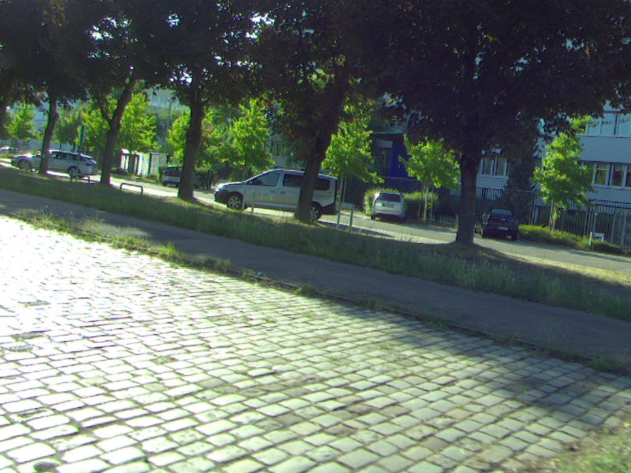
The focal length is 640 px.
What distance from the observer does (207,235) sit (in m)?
14.0

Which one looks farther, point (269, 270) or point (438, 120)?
point (438, 120)

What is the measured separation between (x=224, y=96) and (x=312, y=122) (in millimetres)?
8024

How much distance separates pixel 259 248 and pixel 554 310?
6027 millimetres

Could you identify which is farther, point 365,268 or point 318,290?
point 365,268

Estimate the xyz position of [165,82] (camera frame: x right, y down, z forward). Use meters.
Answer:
(-5.16, -5.27, 24.08)

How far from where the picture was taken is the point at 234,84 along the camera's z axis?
26369 millimetres

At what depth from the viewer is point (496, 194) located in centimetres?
5150

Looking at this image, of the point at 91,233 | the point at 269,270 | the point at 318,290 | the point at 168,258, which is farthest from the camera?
the point at 91,233

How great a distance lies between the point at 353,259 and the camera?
1204 centimetres

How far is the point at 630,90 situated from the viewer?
1362 cm

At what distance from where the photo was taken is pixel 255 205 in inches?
1009

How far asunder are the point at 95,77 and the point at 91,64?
114cm

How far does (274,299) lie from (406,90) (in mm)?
8323

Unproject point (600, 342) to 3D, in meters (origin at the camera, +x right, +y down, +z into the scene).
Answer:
(3.16, 1.15, 6.78)

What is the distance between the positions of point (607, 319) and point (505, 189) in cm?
4000

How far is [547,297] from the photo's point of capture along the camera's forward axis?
9243 millimetres

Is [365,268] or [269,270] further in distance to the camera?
[365,268]

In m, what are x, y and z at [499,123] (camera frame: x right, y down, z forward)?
(3.96, -2.35, 13.42)

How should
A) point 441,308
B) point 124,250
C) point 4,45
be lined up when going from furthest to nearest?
point 4,45 > point 124,250 > point 441,308

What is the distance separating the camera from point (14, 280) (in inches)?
319

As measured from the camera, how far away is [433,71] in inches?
582

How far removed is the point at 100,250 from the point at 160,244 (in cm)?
112
